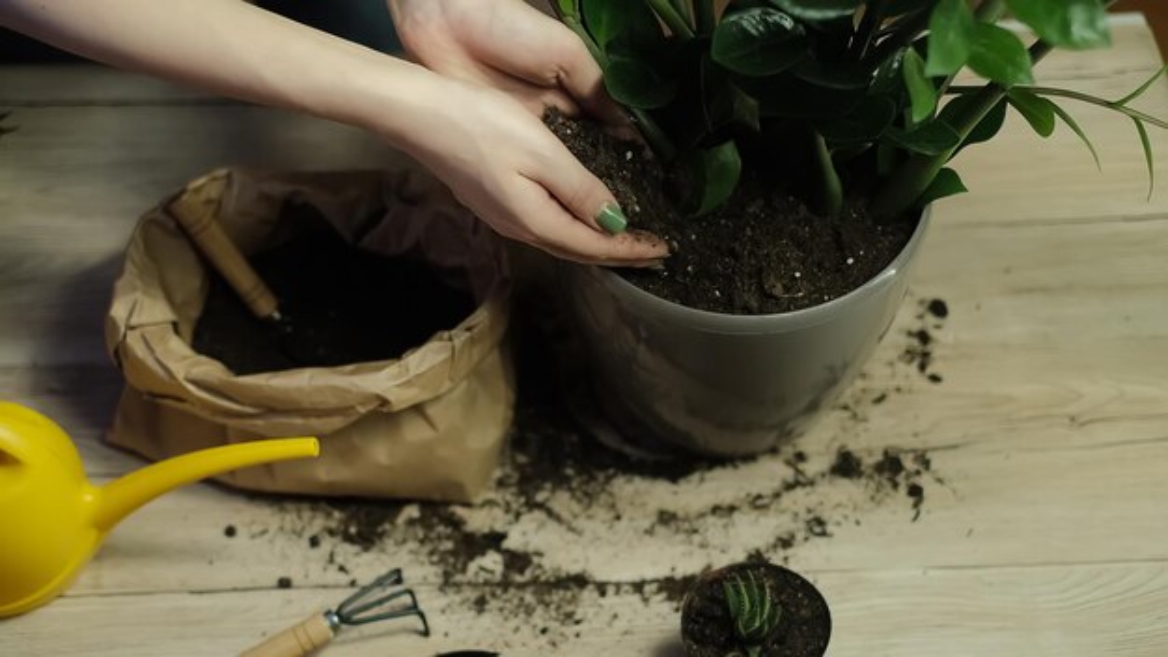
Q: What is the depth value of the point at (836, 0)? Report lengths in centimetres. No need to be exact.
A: 103 cm or so.
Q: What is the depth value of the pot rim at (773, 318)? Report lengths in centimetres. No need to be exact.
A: 117 cm or so.
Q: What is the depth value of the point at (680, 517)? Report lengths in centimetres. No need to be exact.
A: 133 cm or so.
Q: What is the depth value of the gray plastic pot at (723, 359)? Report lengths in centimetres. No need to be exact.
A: 121 cm or so.
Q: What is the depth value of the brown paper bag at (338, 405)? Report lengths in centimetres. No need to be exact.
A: 124 cm or so.
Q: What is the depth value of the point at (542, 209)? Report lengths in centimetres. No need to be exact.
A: 114 cm or so.
